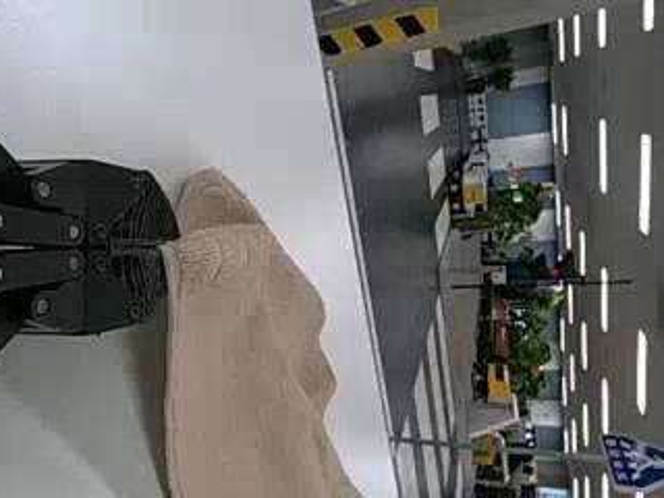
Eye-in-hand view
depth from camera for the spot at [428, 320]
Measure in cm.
568
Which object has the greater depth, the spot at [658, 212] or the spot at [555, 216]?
spot at [555, 216]
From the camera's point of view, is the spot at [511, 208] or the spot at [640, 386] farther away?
spot at [511, 208]
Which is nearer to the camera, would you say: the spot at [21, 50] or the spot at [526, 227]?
spot at [21, 50]
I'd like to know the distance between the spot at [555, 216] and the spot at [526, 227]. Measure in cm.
390
